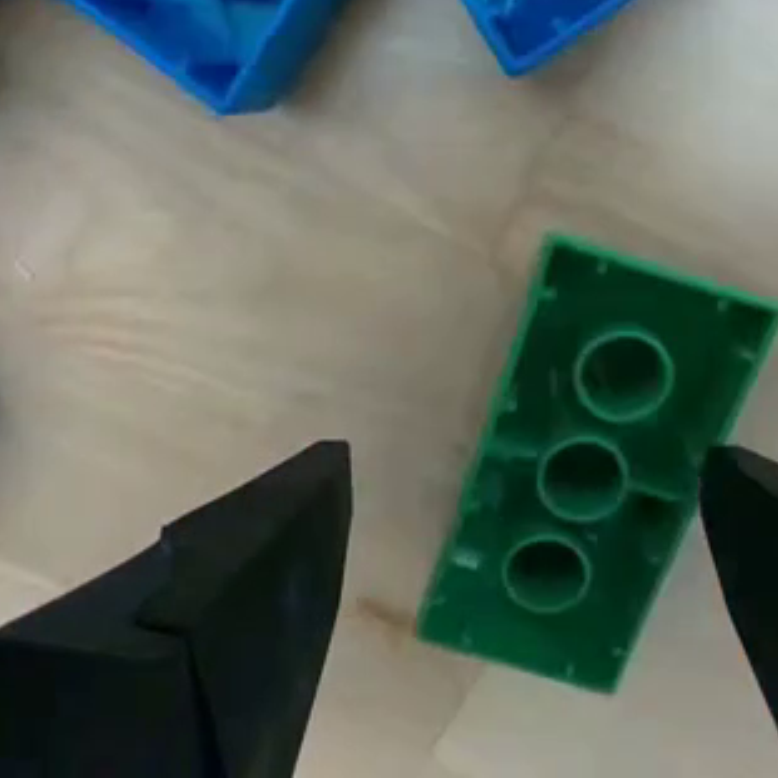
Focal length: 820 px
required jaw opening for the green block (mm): 30
